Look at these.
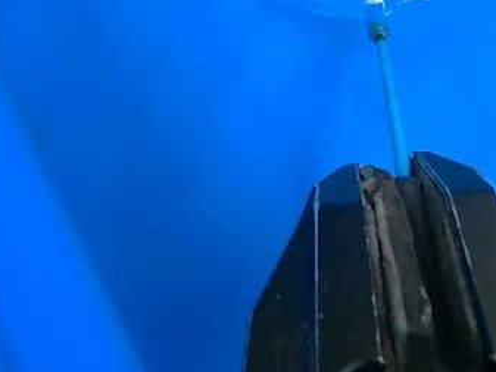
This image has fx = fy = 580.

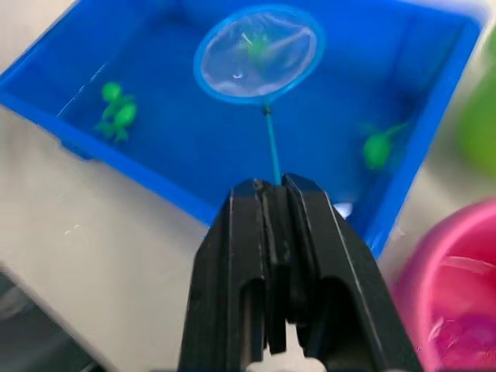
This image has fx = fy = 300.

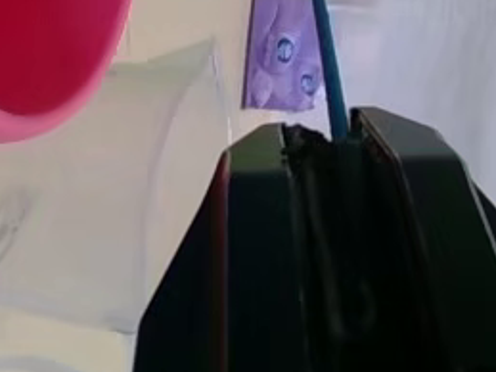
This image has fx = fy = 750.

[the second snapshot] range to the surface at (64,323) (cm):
22.5
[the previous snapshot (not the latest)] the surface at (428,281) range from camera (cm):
13.9
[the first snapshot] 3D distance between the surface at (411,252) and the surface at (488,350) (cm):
1.5
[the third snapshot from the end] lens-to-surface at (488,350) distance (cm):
5.5
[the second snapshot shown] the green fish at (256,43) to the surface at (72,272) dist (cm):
22.0
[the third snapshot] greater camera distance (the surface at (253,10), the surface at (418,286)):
surface at (253,10)
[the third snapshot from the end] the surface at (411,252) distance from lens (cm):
6.6
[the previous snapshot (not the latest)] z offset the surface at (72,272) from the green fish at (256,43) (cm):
4.6
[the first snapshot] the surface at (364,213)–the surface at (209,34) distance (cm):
8.9
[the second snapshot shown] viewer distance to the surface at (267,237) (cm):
6.5
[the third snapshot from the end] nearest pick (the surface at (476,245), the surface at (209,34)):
surface at (476,245)
